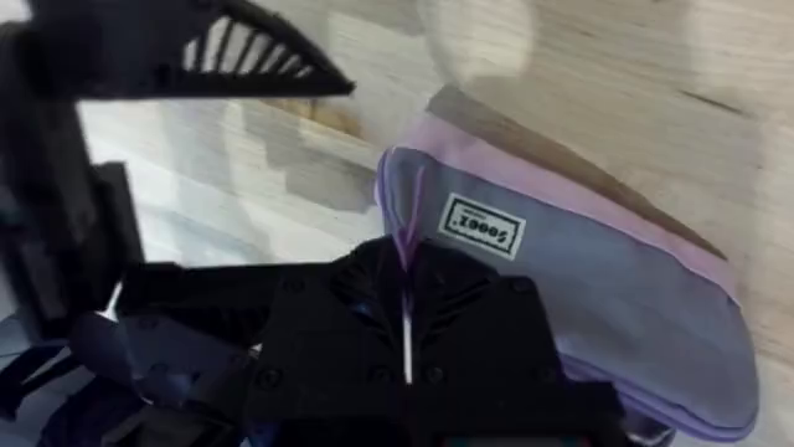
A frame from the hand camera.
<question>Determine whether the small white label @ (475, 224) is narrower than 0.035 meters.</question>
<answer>Yep.</answer>
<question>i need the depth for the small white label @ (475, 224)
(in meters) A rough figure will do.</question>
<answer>0.22 meters.</answer>
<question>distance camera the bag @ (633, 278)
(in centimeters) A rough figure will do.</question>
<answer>22 centimeters.</answer>
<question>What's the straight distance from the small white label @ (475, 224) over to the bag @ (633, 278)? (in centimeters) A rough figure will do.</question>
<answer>8 centimeters.</answer>
